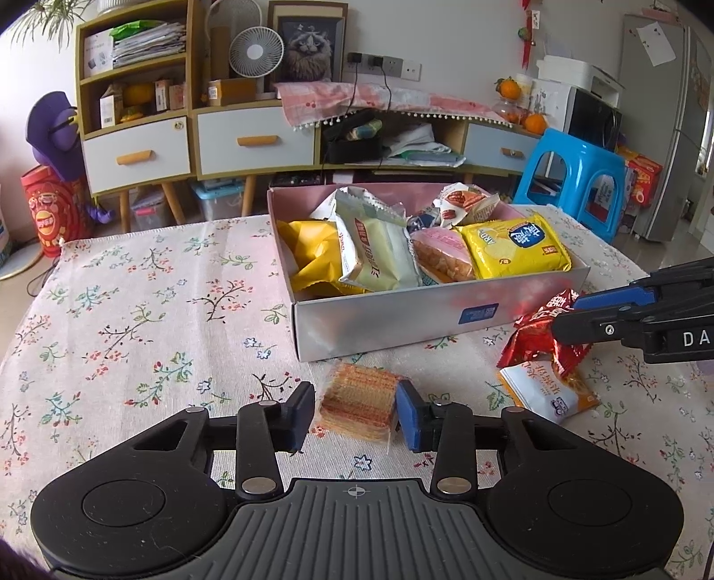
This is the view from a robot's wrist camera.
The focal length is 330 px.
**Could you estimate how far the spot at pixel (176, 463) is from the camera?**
6.2 cm.

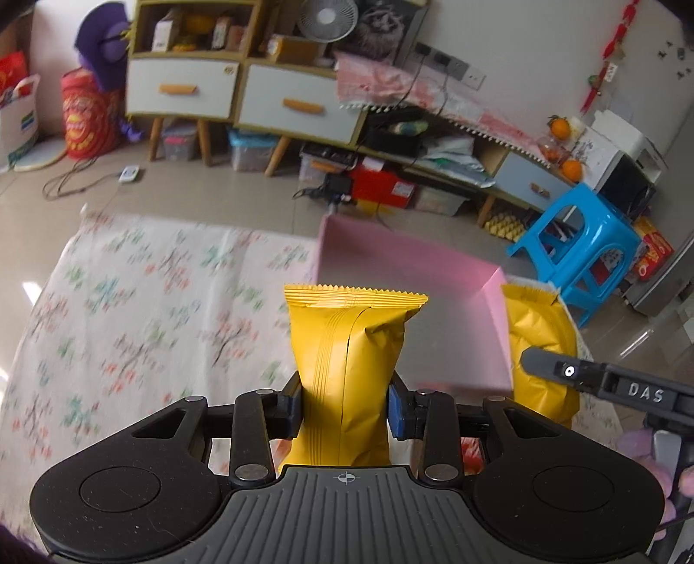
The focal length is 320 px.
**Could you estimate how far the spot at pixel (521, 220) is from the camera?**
137.9 cm.

